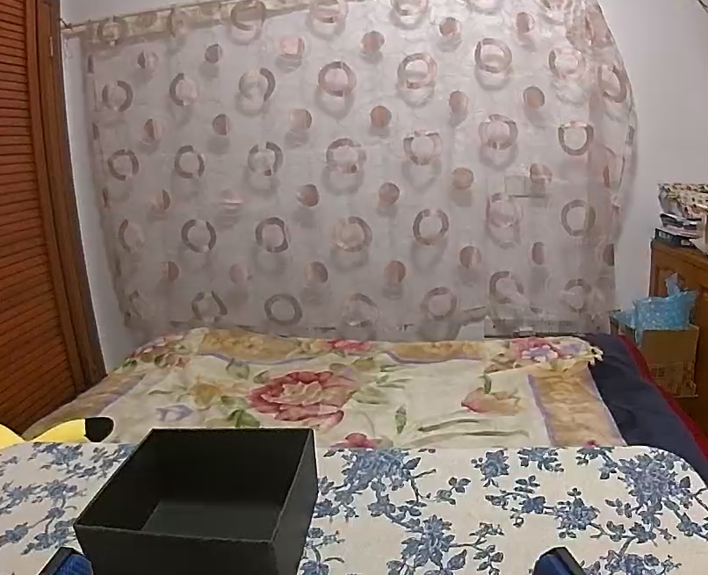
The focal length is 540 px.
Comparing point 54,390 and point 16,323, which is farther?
point 54,390

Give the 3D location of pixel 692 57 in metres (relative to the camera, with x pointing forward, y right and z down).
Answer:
(1.910, 1.484, -1.104)

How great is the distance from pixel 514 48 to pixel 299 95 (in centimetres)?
89.8

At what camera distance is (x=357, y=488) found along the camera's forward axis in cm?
39.1

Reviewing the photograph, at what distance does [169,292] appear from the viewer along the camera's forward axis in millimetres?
2347

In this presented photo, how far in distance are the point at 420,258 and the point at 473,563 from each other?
6.455ft

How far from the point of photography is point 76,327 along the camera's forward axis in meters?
1.43

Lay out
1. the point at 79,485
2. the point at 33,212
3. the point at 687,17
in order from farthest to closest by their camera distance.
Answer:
the point at 687,17
the point at 33,212
the point at 79,485

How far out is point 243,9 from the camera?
2.08 m

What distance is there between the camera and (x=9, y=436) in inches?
27.68

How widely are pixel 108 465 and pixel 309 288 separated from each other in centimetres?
186.1

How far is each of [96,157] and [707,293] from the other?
8.345ft

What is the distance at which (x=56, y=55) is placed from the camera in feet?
6.49

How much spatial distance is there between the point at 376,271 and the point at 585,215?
0.91 meters

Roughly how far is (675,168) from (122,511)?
8.010 ft

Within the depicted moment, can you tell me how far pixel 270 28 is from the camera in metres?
2.09

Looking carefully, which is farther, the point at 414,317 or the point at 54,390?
the point at 414,317

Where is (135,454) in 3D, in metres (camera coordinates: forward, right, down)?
(0.356, -0.158, 0.116)

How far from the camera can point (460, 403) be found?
1.19 meters

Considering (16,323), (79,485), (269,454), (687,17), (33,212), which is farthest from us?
(687,17)

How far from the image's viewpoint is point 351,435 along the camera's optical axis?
3.469 ft

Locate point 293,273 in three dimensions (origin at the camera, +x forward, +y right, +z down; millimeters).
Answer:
(2288, -252, -61)

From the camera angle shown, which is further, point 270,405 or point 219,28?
point 219,28
